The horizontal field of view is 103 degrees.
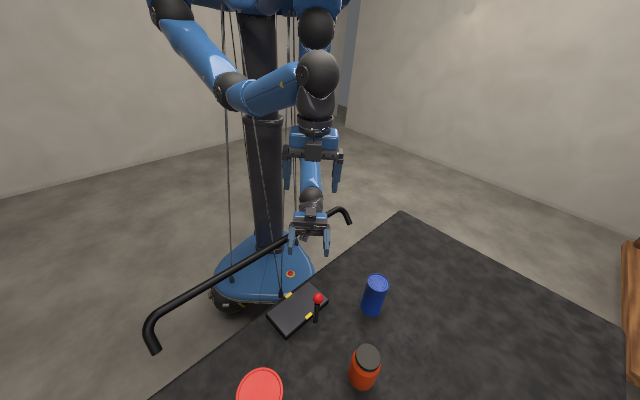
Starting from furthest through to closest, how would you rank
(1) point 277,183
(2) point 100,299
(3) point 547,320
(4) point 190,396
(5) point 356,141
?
(5) point 356,141, (2) point 100,299, (1) point 277,183, (3) point 547,320, (4) point 190,396

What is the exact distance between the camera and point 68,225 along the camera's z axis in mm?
2009

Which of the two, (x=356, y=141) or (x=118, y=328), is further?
(x=356, y=141)

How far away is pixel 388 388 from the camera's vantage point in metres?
0.657

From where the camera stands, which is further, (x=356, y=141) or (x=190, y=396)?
(x=356, y=141)

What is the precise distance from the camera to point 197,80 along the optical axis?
287.5cm

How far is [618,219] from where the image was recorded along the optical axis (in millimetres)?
2412

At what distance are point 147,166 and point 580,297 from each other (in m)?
3.978

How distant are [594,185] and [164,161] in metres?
4.407

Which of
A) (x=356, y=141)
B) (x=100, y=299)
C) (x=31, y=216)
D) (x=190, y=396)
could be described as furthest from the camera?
(x=356, y=141)

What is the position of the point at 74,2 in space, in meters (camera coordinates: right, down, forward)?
(-1.910, -1.537, 2.008)

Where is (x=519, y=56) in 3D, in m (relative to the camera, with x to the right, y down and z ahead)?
(1.921, -1.382, 2.484)

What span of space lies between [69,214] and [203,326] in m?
1.656

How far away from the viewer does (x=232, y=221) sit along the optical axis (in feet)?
7.167

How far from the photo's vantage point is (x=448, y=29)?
280.8 centimetres

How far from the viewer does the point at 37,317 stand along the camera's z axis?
4.665 feet

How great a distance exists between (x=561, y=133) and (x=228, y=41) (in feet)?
11.719

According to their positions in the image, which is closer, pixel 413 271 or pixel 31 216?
pixel 413 271

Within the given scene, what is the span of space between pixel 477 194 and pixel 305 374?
9.334ft

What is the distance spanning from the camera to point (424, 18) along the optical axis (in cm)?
293.0

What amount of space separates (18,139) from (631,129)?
5091mm

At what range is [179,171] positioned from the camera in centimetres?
278.3

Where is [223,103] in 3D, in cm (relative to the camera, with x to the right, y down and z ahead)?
(-24.3, -24.3, 64.8)
